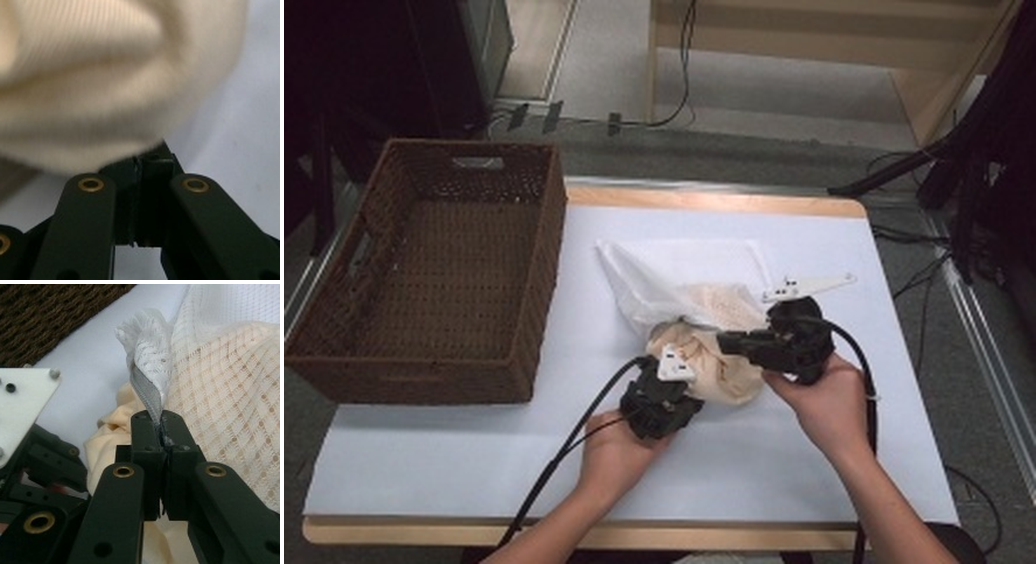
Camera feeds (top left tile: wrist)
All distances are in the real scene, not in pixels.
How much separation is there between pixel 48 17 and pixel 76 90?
0.02 m

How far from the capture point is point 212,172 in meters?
0.12

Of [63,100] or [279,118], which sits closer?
[63,100]

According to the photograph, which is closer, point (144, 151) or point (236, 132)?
point (144, 151)

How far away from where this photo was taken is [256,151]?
0.443 ft

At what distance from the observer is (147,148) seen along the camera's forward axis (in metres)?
0.09

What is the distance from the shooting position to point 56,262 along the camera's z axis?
0.05m

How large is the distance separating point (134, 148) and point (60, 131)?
0.072 feet

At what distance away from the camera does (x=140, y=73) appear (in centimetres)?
8.6

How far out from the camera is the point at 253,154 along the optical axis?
134 millimetres

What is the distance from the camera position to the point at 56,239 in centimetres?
5.5

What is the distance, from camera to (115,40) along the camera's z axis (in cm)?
7.7

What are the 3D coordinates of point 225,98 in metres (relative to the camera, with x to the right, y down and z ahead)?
(0.037, -0.018, 0.142)

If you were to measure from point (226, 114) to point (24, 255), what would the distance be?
0.349 feet

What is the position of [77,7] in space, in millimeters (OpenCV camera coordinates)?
(-15, -33, 74)

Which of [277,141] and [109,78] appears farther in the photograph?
[277,141]

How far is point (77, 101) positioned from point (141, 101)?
18 mm

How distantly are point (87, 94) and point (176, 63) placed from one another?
0.03m

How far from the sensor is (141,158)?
85mm

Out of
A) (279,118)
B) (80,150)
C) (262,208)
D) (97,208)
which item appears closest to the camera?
(97,208)

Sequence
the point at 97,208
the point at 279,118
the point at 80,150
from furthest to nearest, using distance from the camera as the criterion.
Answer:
the point at 279,118
the point at 80,150
the point at 97,208

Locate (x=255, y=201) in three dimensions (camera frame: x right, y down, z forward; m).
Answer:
(0.043, 0.023, 0.125)

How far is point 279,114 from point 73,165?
0.333 feet
